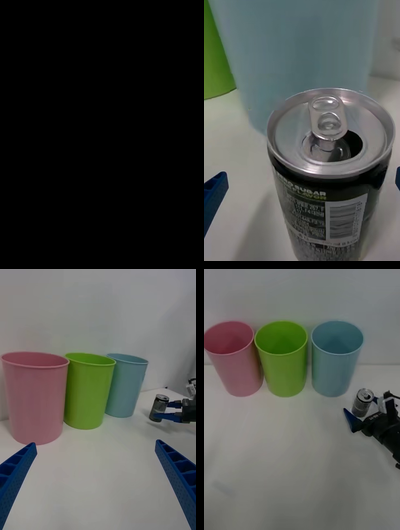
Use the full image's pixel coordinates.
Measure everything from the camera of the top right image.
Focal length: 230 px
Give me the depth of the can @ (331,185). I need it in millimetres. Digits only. 78
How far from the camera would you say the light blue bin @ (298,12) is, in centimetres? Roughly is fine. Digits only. 15
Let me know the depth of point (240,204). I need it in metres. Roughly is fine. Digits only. 0.18
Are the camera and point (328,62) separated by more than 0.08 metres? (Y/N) Y
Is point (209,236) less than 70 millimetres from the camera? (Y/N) N
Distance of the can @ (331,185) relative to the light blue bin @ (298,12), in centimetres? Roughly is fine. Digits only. 12
